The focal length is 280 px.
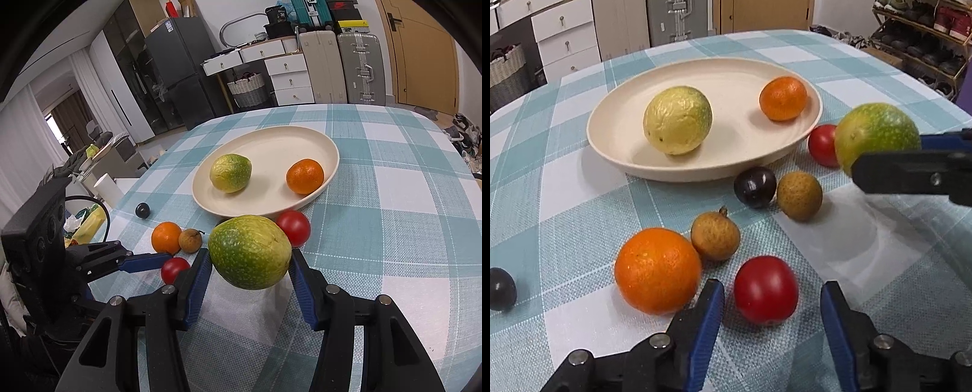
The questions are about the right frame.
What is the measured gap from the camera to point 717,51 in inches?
18.04

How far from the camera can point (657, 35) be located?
5.357 feet

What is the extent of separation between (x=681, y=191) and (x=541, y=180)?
6.30 inches

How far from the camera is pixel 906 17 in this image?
1.352 metres

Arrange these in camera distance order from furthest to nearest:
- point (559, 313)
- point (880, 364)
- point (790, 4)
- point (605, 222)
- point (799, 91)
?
point (790, 4) > point (799, 91) > point (605, 222) > point (559, 313) > point (880, 364)

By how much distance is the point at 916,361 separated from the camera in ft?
0.172

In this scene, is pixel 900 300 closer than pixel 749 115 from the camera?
Yes

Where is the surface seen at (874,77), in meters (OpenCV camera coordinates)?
(0.222, -0.196, 0.379)

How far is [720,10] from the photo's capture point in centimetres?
215.1

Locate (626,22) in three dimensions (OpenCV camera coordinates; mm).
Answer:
(-712, -1116, 1489)

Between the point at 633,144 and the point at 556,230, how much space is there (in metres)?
0.107

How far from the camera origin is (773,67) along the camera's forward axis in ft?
1.017

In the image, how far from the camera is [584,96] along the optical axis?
37.0 centimetres

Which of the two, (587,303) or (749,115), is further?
(749,115)

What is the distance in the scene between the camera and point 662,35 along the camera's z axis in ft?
5.406

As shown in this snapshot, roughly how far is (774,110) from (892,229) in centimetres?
14.9

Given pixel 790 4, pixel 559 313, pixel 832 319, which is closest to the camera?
pixel 832 319

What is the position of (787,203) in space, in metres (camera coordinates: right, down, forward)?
(0.036, 0.005, 0.177)

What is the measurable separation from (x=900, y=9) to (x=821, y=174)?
2041mm

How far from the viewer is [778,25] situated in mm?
2448

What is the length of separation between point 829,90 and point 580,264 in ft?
1.094

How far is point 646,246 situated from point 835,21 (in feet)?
9.644

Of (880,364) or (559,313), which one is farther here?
(559,313)
